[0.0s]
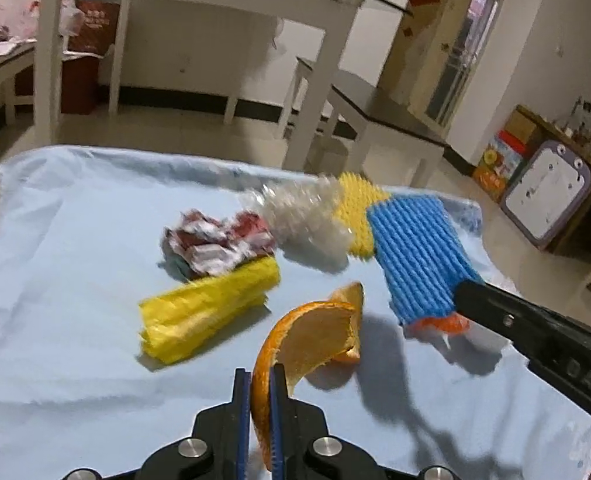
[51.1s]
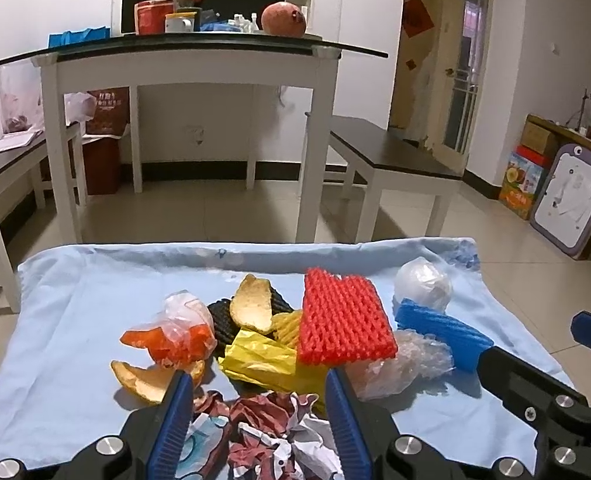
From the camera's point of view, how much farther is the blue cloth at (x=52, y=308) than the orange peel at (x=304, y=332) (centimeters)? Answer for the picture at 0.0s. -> 4.1 centimeters
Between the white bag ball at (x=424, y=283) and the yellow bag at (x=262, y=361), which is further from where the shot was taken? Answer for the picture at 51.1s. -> The white bag ball
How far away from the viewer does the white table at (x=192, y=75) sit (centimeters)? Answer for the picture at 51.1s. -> 67.3 centimeters
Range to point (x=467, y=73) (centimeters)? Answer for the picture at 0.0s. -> 267.9 centimeters
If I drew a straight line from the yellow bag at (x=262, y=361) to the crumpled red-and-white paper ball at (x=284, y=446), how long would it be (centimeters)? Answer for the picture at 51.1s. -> 6.7 centimeters
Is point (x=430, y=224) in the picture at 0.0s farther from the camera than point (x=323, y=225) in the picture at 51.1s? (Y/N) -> N
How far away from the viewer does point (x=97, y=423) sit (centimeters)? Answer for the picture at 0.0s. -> 14.0 centimeters
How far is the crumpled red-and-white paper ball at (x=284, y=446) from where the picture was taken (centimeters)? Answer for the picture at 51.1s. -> 16.0 centimeters
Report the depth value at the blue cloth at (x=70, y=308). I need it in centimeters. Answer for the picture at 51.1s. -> 29.2 centimeters
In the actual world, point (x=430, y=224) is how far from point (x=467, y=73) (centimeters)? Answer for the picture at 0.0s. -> 322.0 centimeters
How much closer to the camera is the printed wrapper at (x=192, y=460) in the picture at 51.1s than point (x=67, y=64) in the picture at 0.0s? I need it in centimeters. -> 110.8 centimeters
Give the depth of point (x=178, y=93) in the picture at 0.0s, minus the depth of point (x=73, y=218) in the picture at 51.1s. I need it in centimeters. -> 98.8 centimeters
